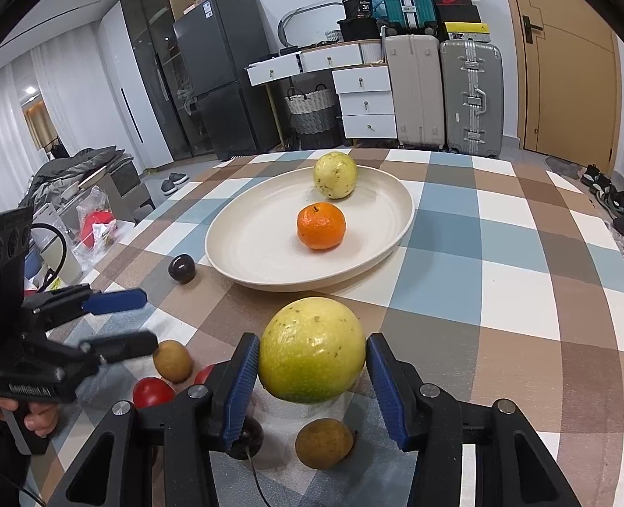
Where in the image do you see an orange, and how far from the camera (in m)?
(321, 227), 0.237 m

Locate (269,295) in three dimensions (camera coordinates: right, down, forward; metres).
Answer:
(-0.037, 0.036, 0.227)

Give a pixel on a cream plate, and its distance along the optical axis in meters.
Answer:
(230, 256), 0.270 meters

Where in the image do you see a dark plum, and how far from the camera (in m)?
(183,270), 0.260 m

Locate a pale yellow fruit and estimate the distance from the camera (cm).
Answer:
(336, 175), 29.1 cm

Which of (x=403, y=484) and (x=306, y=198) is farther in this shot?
(x=306, y=198)

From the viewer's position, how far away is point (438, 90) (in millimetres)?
1474

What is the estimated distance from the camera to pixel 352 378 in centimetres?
11.1

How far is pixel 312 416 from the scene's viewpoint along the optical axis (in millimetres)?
139

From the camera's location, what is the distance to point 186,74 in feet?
7.319

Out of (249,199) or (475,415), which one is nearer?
(475,415)

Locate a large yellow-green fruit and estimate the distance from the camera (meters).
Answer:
[312, 350], 0.105 meters

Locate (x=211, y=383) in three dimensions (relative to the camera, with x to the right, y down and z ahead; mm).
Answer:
(-34, 44, 79)

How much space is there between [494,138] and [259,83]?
6.038 ft

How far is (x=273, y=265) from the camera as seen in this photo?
0.829ft

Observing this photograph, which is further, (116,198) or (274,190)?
(116,198)

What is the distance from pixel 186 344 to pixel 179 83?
3278 millimetres

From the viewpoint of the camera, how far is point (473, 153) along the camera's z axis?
1.564 meters

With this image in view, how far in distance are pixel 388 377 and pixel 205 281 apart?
226 mm

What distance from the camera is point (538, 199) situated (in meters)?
0.258

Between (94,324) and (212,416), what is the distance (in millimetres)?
308

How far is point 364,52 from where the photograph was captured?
1.464 metres
